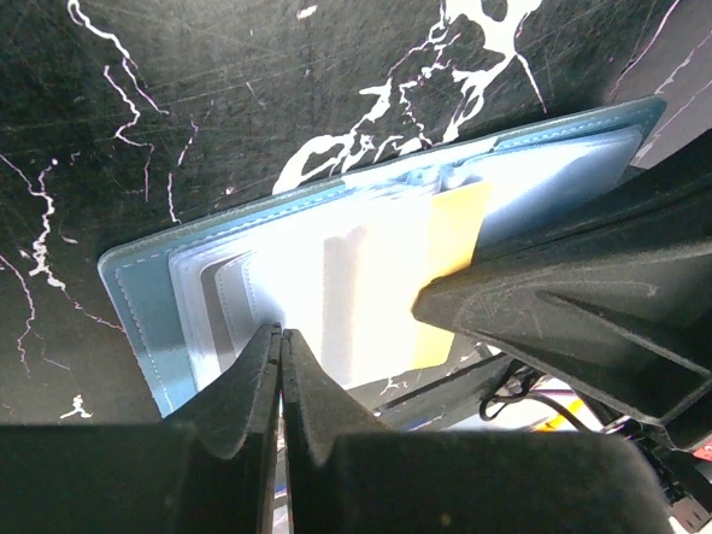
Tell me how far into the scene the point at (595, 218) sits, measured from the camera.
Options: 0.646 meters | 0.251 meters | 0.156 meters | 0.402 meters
0.156 meters
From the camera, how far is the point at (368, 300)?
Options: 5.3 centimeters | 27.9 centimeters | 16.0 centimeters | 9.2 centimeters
16.0 centimeters
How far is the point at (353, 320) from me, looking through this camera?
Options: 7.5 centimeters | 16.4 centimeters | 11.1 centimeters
16.4 centimeters
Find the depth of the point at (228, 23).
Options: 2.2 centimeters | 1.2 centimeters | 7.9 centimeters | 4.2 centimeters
7.9 centimeters
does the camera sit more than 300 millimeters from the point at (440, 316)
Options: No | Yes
No
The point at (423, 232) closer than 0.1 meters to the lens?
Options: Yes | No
No
